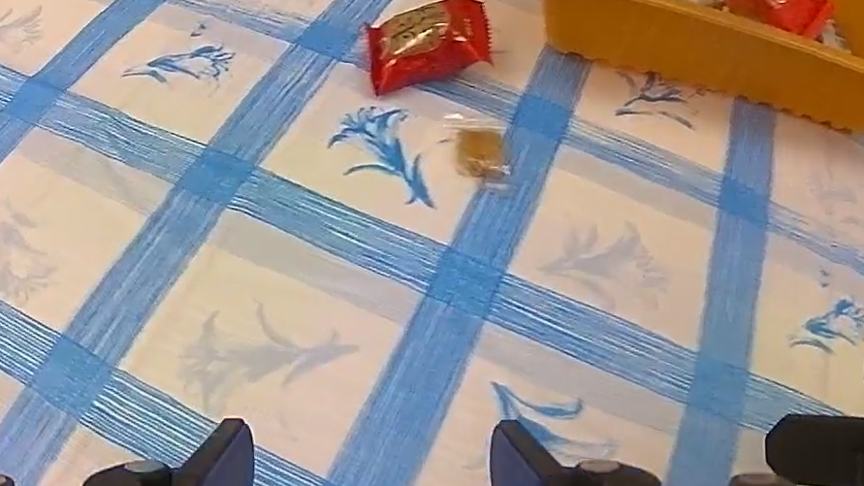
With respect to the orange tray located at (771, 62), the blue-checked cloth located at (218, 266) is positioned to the left in the frame.
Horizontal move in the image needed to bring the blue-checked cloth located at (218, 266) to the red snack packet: right.
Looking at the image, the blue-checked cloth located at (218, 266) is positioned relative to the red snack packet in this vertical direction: down.
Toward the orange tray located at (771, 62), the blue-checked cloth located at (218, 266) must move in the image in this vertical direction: up.
